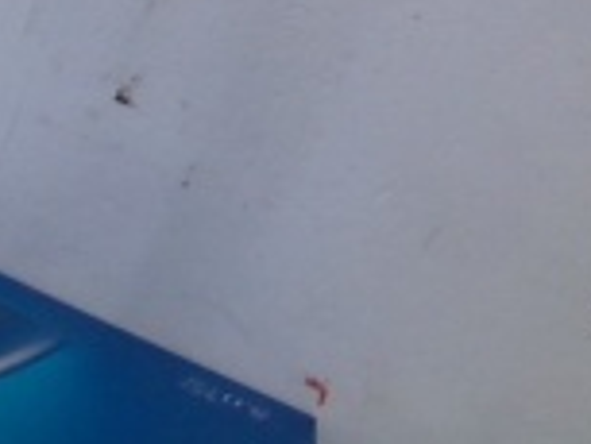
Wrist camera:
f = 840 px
What is the depth value of pixel [36, 337]? Tell me briefly.
The depth of pixel [36, 337] is 27.7 cm.
Estimate the depth separation of pixel [562, 384] relative to the box at [90, 407]. Use a full sentence.
From the viewpoint, pixel [562, 384] is farther than the box at [90, 407] by approximately 9.6 cm.
From this vantage point, how far off is pixel [357, 252]? Tell me briefly.
Pixel [357, 252] sits 33.2 cm from the camera.
Depth reading at pixel [581, 164]? Tell me briefly.
The picture puts pixel [581, 164] at a depth of 33.0 cm.
What's the z-distance of pixel [511, 337] from the camera? Tell me briefly.
The distance from the camera to pixel [511, 337] is 33.4 cm.
Say how far pixel [357, 252] is from the box at [90, 407]. Use a full sentence.
The distance of pixel [357, 252] from the box at [90, 407] is about 13.0 cm.
